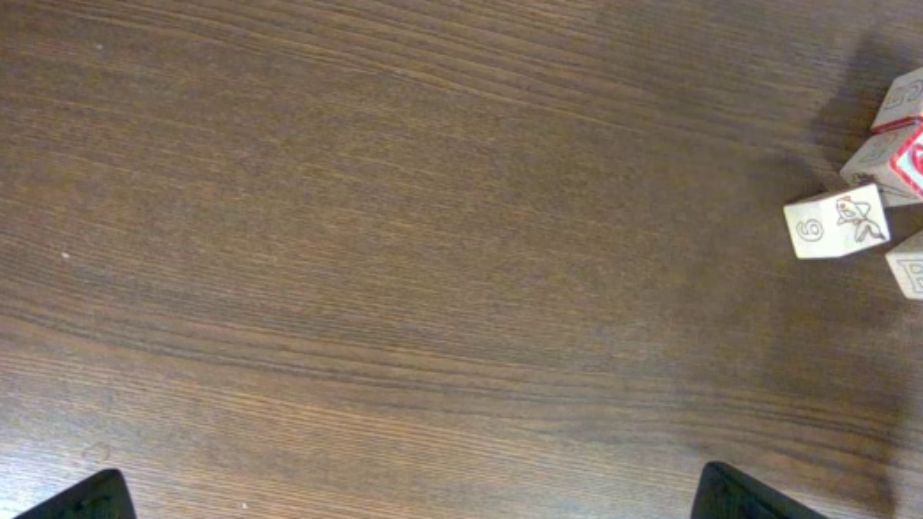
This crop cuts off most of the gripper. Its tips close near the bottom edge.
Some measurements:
Along the tool axis, the block seen at [837, 223] sits beyond the tool tip by eight inches.
To bring the tool in line with the block seen at [837, 223], nudge it right.
